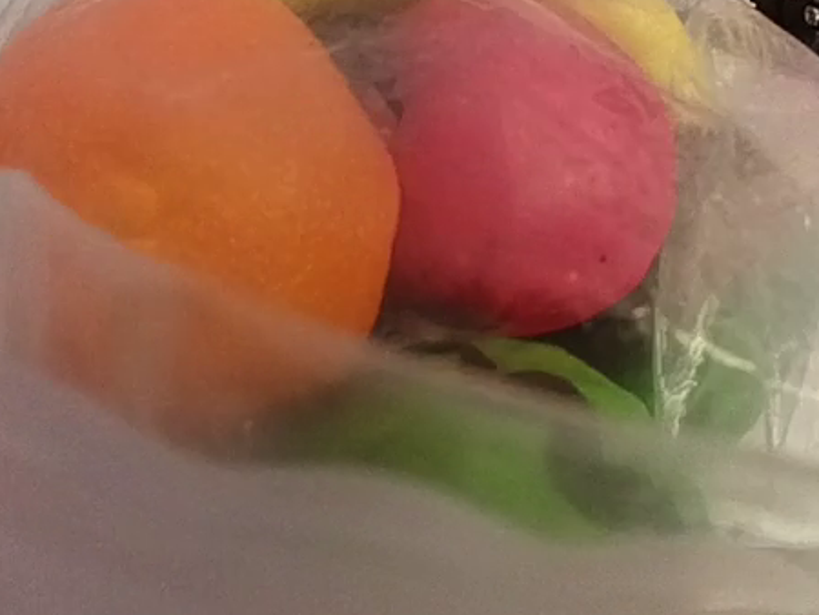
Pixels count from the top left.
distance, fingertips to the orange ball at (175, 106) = 0.084 metres.
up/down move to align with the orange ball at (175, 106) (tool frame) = Up: 0.074 metres.
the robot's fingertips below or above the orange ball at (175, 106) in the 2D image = Below.
